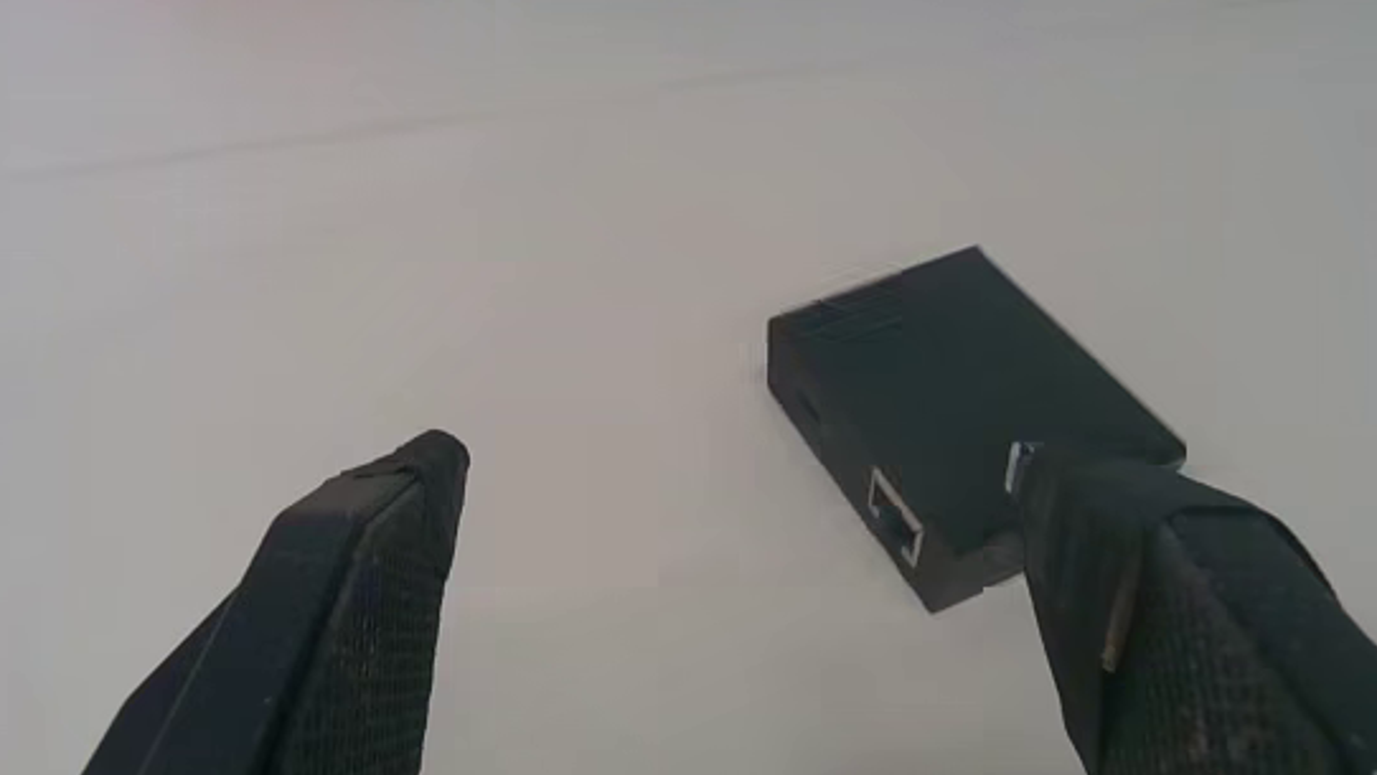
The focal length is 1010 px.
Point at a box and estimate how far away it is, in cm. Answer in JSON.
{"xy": [961, 420], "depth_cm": 16.5}
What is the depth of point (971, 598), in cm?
16.2
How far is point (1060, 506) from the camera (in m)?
0.089
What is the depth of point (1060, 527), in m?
0.090
